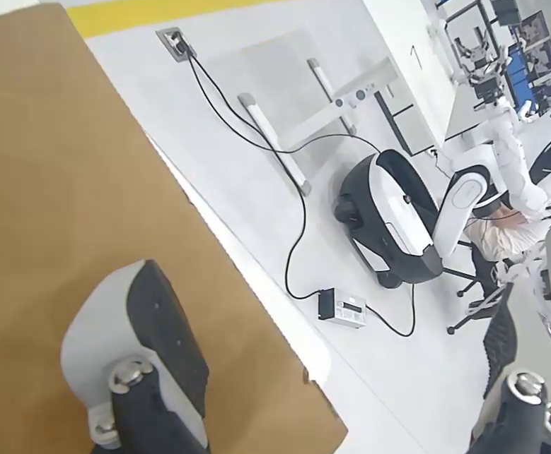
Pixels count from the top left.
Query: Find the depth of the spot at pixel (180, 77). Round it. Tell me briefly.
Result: About 1.4 meters.
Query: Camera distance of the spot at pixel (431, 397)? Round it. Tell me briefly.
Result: Approximately 1.9 meters.
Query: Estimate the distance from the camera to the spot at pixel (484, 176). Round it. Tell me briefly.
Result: Depth: 1.4 meters.
